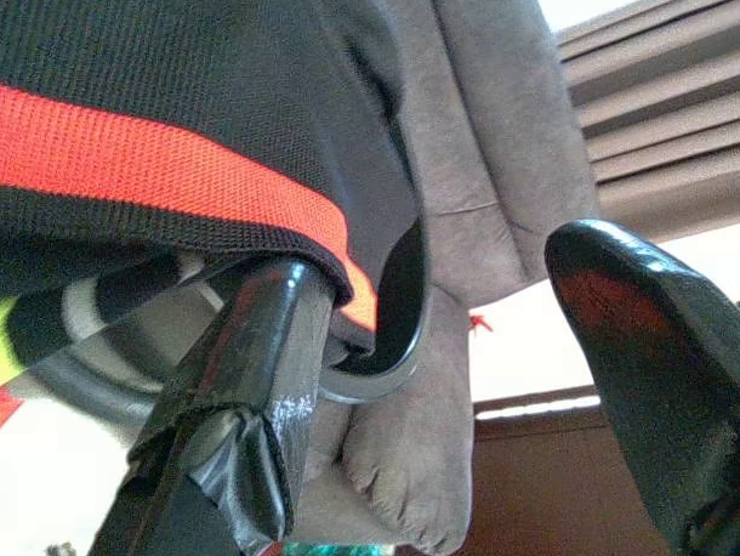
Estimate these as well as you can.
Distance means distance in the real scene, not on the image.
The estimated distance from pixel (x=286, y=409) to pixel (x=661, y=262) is 2.3 in.
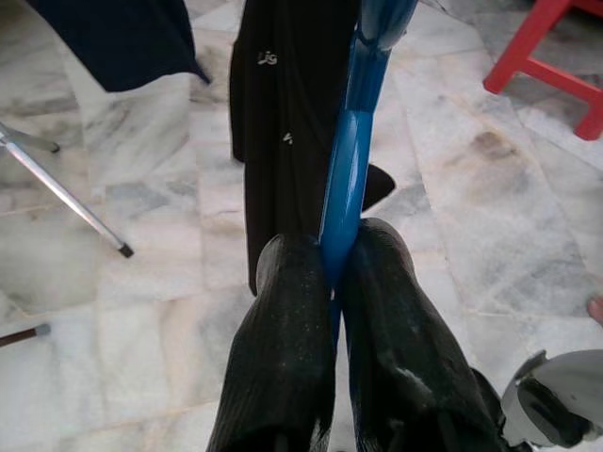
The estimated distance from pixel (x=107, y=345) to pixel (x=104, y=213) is 14.3 in.
